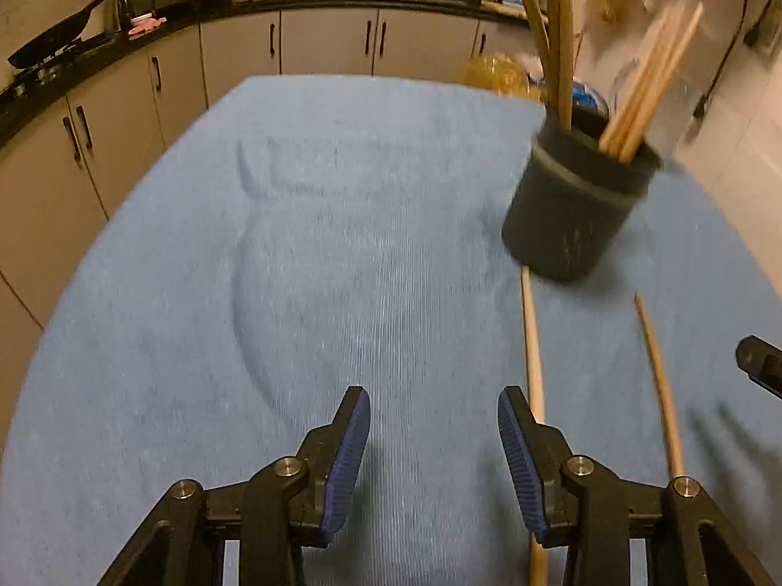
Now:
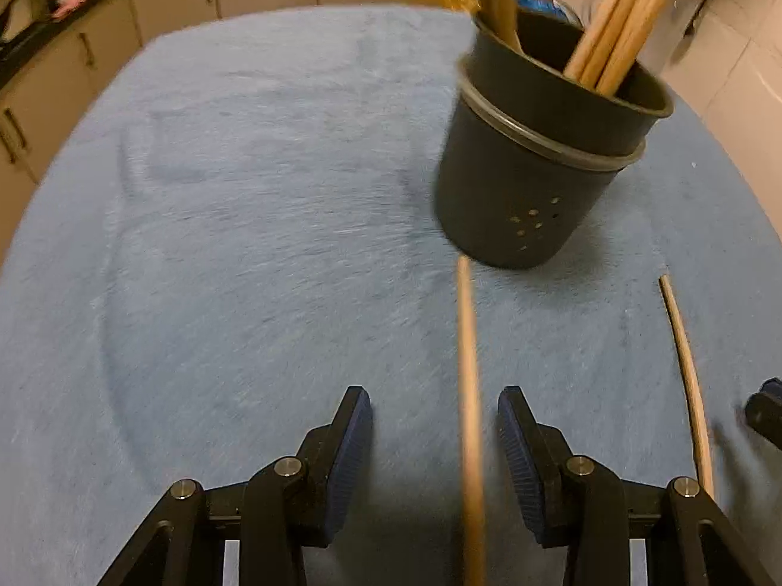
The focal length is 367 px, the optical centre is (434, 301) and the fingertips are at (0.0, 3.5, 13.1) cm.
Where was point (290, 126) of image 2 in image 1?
[388, 169]
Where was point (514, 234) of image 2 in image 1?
[563, 251]
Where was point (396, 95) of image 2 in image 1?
[469, 160]
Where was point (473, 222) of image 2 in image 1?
[534, 243]
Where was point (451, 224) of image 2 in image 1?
[518, 246]
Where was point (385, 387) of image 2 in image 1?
[465, 368]
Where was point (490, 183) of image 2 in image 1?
[549, 214]
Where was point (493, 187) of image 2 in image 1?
[551, 217]
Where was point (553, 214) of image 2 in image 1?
[589, 237]
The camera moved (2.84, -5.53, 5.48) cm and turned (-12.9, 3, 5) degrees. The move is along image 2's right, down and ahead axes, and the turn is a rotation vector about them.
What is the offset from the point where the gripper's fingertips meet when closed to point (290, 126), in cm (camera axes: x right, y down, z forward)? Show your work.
In image 1: (388, 169)
Lens distortion: too large to triangulate
Depth by eye ≈ 20.3 cm
Right of the camera ≈ -9.3 cm
Down from the camera ≈ -11.3 cm
Offset = (right, down, depth) - fingertips = (-9.3, -11.3, 20.3) - (0.0, 3.5, 13.1) = (-9.3, -14.8, 7.2) cm
Between the fingers? no
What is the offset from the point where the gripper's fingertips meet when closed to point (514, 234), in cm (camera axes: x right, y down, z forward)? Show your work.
In image 1: (563, 251)
Lens distortion: small
Without the rotation = (563, 251) rotated by (12.9, -3, -5) degrees = (540, 153)
Disparity in y = 153 - 234 = -81 px
Pixels from centre = 153 - 301 = -148 px
Depth = (focal length · move down - pixels from centre · move ahead) / disparity = (367 · (-5.53) - (-148) · 5.48) / (-81) = (-2029.51 - (-811.04)) / (-81) = -1218.47 / (-81) = 15.0 cm
Right of the camera ≈ 3.4 cm
Down from the camera ≈ -2.9 cm
Offset = (right, down, depth) - fingertips = (3.4, -2.9, 15.0) - (0.0, 3.5, 13.1) = (3.4, -6.4, 1.9) cm
Between the fingers? no
